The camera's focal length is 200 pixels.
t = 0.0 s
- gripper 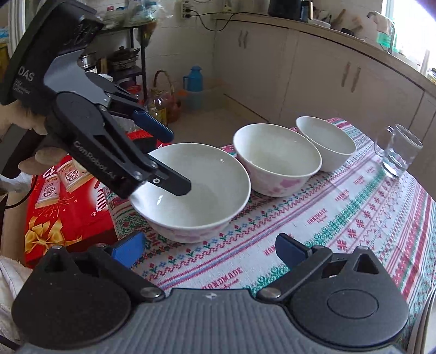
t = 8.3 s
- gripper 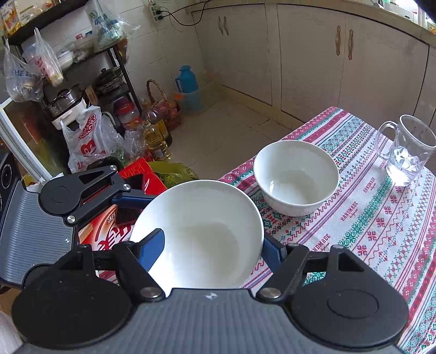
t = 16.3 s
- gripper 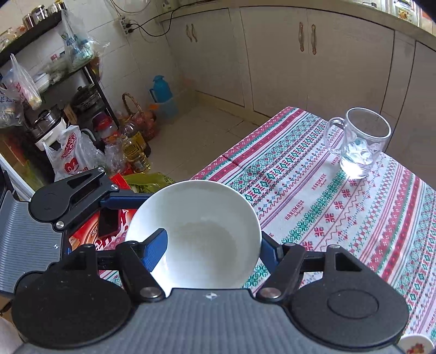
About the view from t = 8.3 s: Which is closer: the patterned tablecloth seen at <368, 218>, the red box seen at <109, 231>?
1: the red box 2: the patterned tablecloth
2

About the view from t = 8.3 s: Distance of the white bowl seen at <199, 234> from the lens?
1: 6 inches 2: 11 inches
1

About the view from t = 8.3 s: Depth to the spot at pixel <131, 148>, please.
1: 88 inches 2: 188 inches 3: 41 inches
3

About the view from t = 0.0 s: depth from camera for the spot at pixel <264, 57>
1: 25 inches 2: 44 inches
2

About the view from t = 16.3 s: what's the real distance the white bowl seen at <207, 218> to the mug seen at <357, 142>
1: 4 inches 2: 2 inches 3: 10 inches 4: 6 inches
3

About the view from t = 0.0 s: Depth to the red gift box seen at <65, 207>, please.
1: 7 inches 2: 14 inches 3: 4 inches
2

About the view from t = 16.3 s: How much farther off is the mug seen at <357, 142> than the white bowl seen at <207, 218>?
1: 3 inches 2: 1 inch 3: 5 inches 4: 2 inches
1

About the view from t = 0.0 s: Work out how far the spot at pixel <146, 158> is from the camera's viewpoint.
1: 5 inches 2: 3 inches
1

